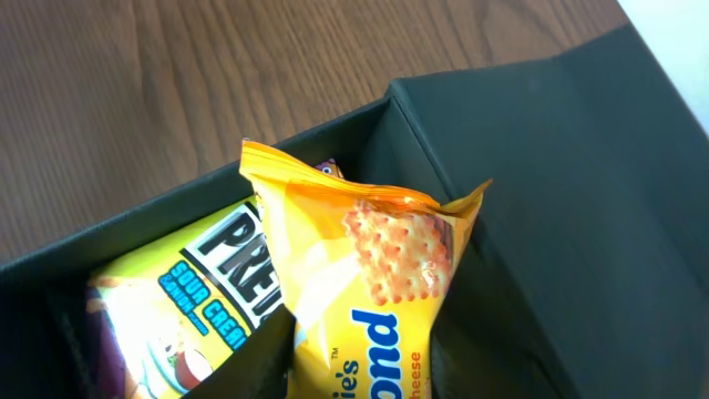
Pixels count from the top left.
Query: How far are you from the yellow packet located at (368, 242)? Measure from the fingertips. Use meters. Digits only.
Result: 0.033
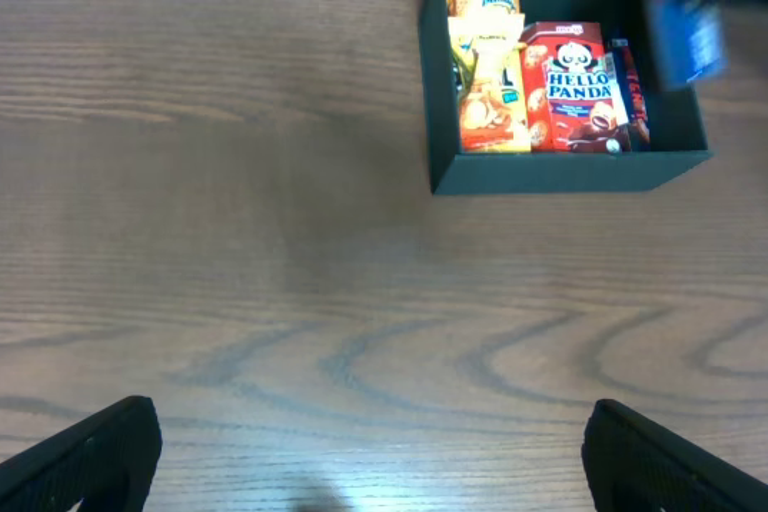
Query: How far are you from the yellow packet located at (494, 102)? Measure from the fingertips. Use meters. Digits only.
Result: 0.340
